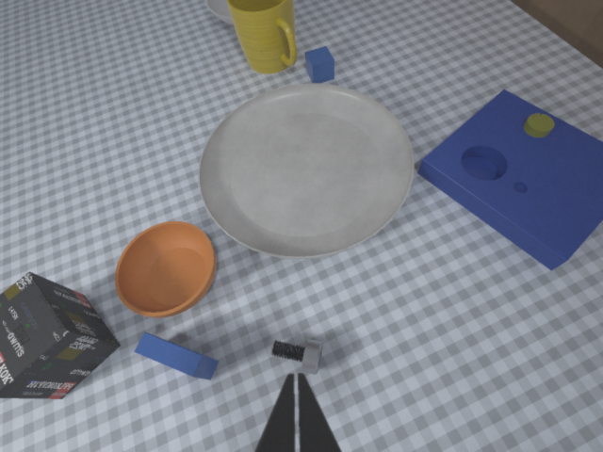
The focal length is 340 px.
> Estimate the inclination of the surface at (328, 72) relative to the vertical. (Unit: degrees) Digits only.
0
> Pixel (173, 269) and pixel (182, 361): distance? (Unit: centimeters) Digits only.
12.2
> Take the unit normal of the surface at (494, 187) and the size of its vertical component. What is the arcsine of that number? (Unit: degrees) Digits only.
90
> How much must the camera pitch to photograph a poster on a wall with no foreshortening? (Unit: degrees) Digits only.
62
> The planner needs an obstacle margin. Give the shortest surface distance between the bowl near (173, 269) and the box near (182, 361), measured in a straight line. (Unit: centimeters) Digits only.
1.7
